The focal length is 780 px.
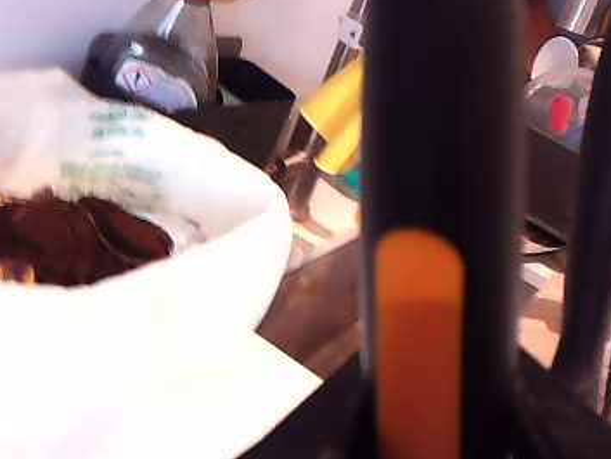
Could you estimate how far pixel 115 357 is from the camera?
1.237 ft

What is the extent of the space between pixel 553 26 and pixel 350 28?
0.61 metres

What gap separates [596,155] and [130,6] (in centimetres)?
46.3

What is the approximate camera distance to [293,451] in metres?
0.10

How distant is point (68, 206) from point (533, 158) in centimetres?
65.3

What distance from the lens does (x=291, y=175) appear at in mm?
816

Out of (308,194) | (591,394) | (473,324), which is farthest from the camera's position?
(308,194)

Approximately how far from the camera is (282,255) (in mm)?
488

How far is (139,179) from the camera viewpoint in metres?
0.53

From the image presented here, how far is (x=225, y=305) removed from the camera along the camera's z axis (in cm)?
45.7

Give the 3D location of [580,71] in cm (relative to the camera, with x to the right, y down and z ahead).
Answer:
(39.1, -22.6, 107.1)

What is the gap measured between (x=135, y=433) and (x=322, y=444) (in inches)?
16.61

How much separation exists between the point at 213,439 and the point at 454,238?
19.62 inches

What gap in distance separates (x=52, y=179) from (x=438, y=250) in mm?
463

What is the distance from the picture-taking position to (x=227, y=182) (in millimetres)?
516

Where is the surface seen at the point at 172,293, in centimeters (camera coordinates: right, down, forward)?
(-6.3, 3.1, 39.1)

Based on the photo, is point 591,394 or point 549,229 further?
point 549,229

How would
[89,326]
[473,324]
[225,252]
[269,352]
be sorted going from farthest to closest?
[269,352] → [225,252] → [89,326] → [473,324]

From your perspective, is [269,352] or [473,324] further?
[269,352]

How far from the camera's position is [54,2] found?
53.5cm

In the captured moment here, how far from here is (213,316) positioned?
0.45m

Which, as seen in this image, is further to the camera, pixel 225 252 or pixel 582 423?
pixel 225 252

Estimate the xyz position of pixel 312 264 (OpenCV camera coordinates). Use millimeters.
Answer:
(8, 37, 850)
